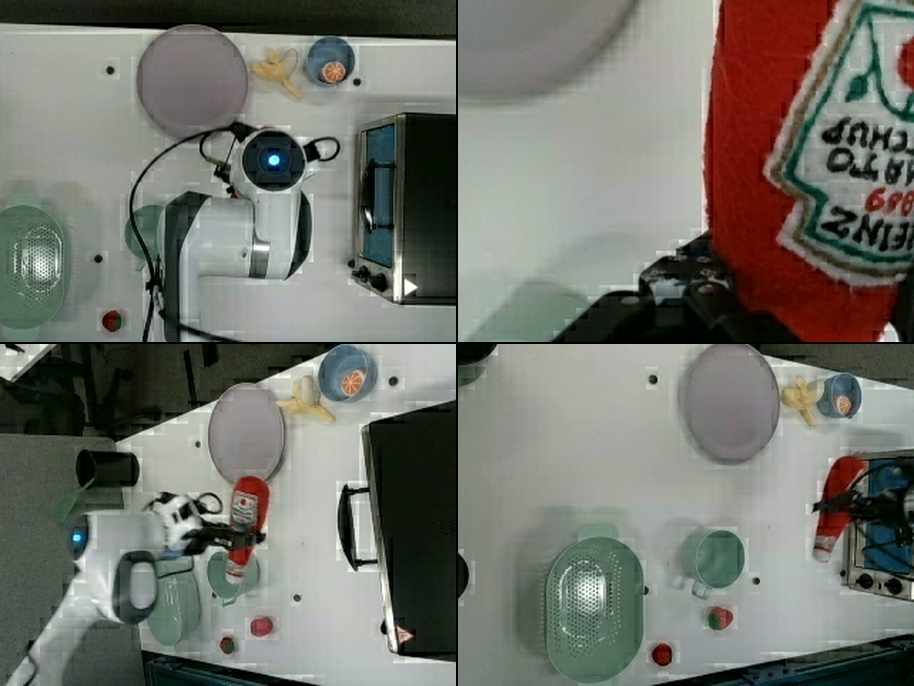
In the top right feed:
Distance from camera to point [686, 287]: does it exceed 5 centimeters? yes
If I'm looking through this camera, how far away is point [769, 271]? 12.2 centimeters
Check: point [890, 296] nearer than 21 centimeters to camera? yes
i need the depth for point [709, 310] 10.0 centimeters
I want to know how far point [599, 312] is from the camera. 10.0 centimeters
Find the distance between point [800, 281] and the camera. 12.1 centimeters
